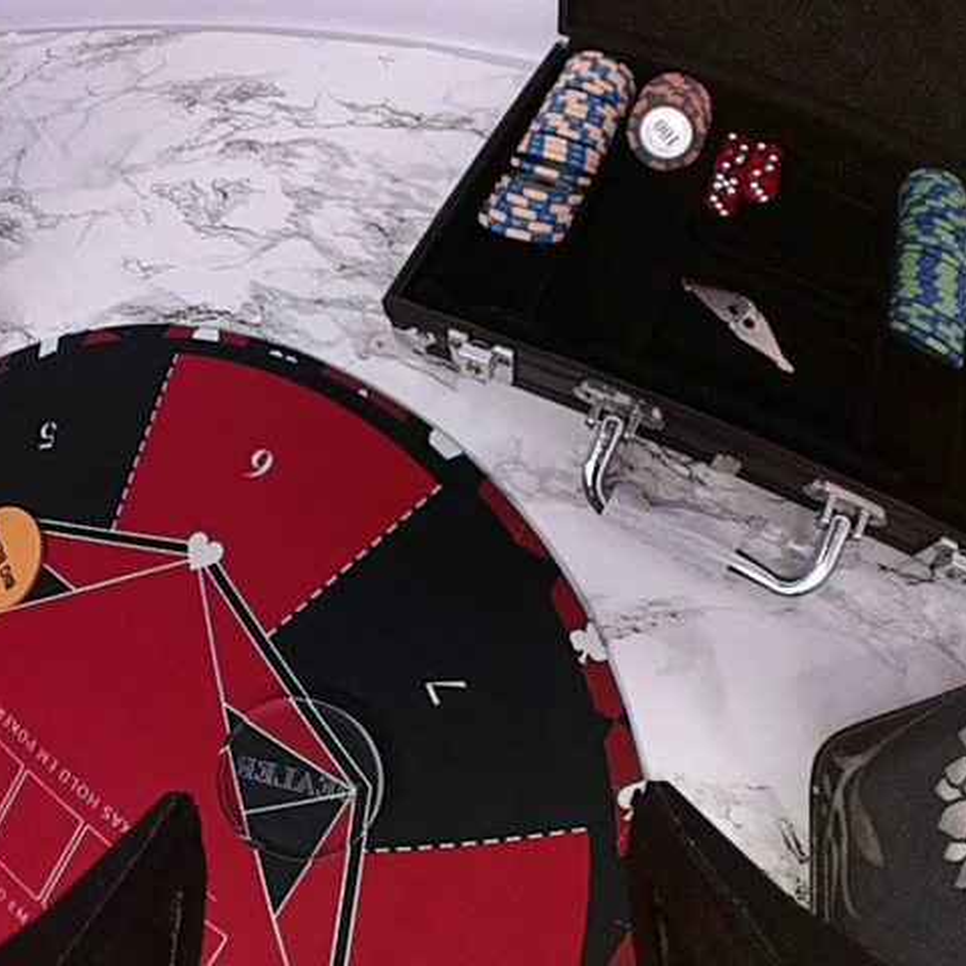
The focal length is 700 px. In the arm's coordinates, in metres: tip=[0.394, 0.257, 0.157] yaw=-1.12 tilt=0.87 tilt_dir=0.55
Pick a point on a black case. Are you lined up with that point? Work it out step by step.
Black case: at (872, 91)
Going straight down, the gripper lands at: (462, 791)
Error right in the picture ≈ 0.228 m
Error up in the picture ≈ 0.290 m
Picture right, in the arm's axes = (cos(yaw), sin(yaw)) = (cos(-1.12), sin(-1.12)) = (0.436, -0.900)
Picture up, in the arm's axes = (-sin(yaw), cos(yaw)) = (0.900, 0.436)
Move = error right × picture right + error up × picture up = 0.228 × (0.436, -0.900) + 0.290 × (0.900, 0.436) = (0.360, -0.079) m
Target = tip + move = (0.394, 0.257) + (0.360, -0.079) = (0.754, 0.178) m
Distance to move = √(0.360² + (-0.079)²) = 0.369 m
Lined up (within 0.02 m)? 0.369 ≥ 0.02, so no
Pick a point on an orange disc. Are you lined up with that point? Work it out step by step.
Orange disc: at (5, 544)
Going straight down, the gripper lands at: (462, 791)
Error right in the picture ≈ -0.204 m
Error up in the picture ≈ 0.097 m
Picture right, in the arm's axes = (cos(yaw), sin(yaw)) = (cos(-1.12), sin(-1.12)) = (0.436, -0.900)
Picture up, in the arm's axes = (-sin(yaw), cos(yaw)) = (0.900, 0.436)
Move = error right × picture right + error up × picture up = -0.204 × (0.436, -0.900) + 0.097 × (0.900, 0.436) = (-0.002, 0.226) m
Target = tip + move = (0.394, 0.257) + (-0.002, 0.226) = (0.392, 0.483) m
Distance to move = √((-0.002)² + 0.226²) = 0.226 m
Lined up (within 0.02 m)? 0.226 ≥ 0.02, so no
